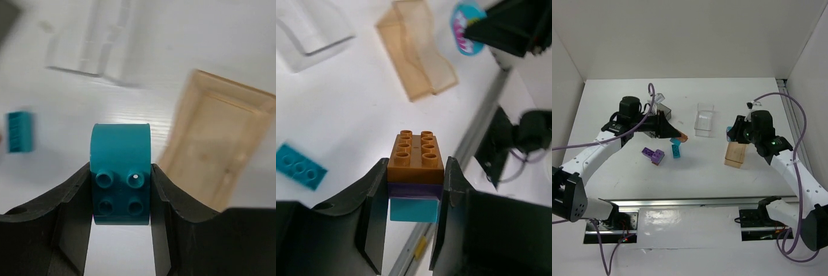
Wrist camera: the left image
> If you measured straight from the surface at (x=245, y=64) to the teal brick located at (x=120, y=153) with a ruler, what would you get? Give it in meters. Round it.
0.22 m
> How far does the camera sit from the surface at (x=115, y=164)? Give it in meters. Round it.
0.12 m
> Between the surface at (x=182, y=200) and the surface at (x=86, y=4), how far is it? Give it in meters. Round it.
0.34 m
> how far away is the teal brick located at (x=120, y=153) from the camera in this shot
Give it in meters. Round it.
0.12 m
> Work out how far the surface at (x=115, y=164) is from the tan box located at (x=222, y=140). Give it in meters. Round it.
0.19 m
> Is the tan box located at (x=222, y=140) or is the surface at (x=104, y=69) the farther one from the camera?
the surface at (x=104, y=69)
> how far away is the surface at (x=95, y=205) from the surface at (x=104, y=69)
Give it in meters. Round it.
0.24 m
